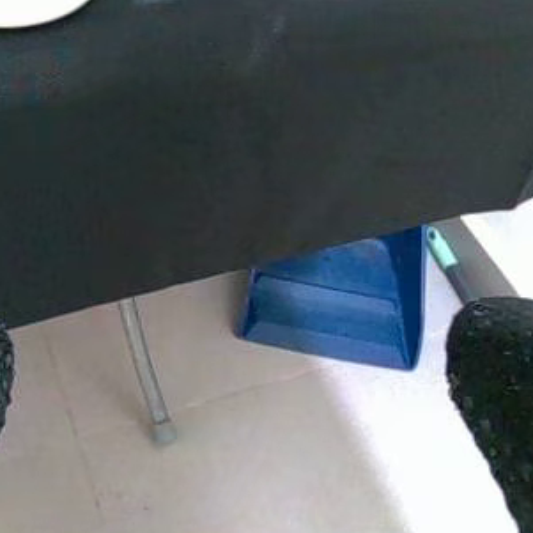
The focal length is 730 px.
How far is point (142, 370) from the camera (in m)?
0.81
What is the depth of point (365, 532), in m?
0.85
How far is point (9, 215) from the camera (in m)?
0.24
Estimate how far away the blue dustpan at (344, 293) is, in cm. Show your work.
Actual span: about 21.6 cm
Endpoints: (248, 286), (422, 299)
Span in the image = sqrt((422 - 248)^2 + (299 - 286)^2) = 174 px
Depth = focal length * actual span / span in the image = 730 * 21.6 / 174 = 90.6 cm
